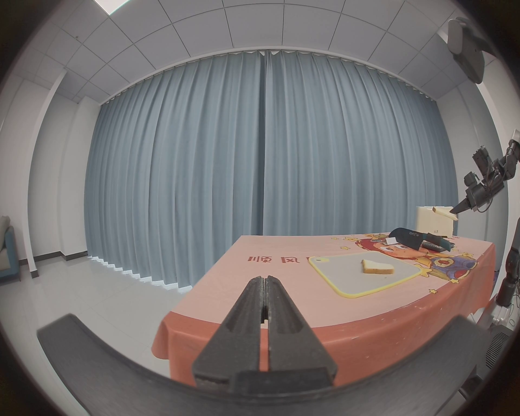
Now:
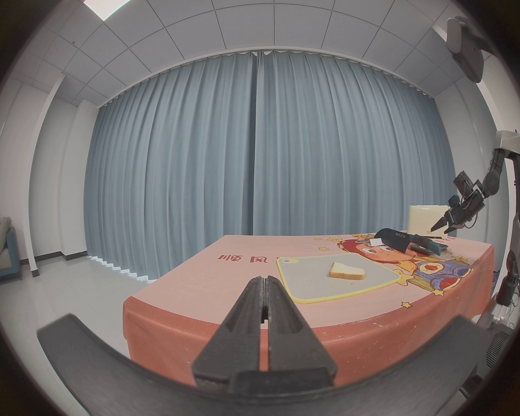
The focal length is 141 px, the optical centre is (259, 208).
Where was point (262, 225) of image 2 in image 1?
[271, 226]
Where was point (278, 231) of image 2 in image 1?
[288, 232]
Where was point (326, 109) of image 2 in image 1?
[334, 111]
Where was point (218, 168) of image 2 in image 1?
[227, 168]
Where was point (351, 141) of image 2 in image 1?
[358, 143]
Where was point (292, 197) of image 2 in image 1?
[301, 198]
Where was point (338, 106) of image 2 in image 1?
[345, 108]
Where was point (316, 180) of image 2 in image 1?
[325, 180]
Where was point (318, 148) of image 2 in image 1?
[327, 149]
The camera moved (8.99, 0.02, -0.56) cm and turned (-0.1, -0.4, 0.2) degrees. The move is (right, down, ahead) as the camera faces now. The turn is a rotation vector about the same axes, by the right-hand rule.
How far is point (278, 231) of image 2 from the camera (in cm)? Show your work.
Same point in image 1: (288, 232)
Lens distortion: small
With the camera's turn undone = (288, 232) rotated by (0.1, 0.4, -0.2) degrees = (289, 232)
Parallax in x = 289 - 278 = 11 px
Pixels from centre = 289 - 259 = 30 px
Depth = (focal length * move right - pixels from centre * move ahead) / parallax = (141 * 8.99 - 30 * (-0.56)) / 11 = (1267.59 - (-16.8)) / 11 = 1284.39 / 11 = 116.8 cm
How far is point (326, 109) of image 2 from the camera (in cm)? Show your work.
Same point in image 1: (334, 111)
Lens distortion: too large to triangulate
Depth by eye ~ 113.9 cm
